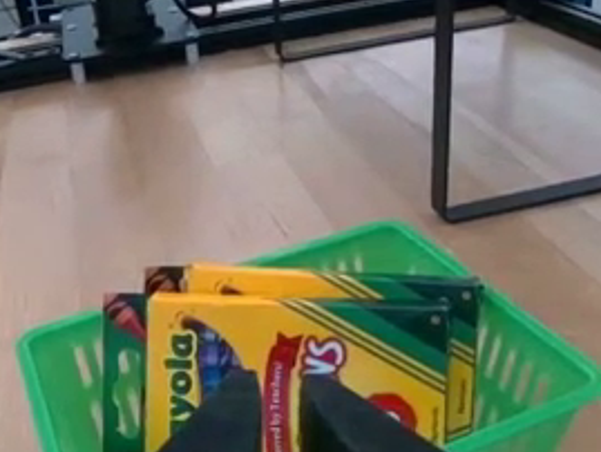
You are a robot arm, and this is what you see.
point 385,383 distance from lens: 22.0cm.
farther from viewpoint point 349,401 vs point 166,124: Point 166,124.
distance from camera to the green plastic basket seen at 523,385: 23.1cm.
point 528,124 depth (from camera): 50.9cm.
